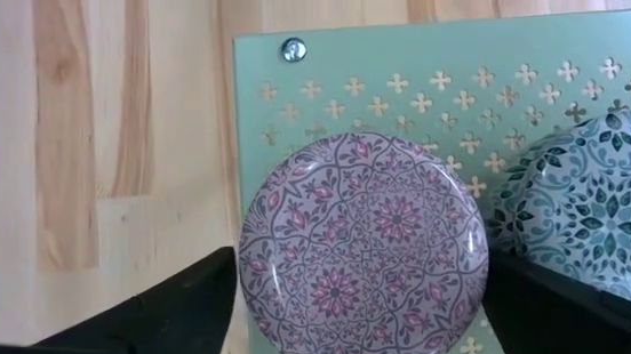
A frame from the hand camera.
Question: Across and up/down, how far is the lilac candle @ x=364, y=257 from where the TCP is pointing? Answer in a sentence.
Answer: In the plane at right angles to the fingers, the tool must move to align with the lilac candle @ x=364, y=257 by 0.002 metres to the left and 0.014 metres up.

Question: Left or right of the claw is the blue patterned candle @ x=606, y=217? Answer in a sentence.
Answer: In the photo, the blue patterned candle @ x=606, y=217 is found to the right of the gripper.

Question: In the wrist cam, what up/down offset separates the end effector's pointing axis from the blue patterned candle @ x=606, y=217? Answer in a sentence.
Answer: From the hand camera's perspective, the blue patterned candle @ x=606, y=217 is offset from the gripper centerline by 0.021 metres up.

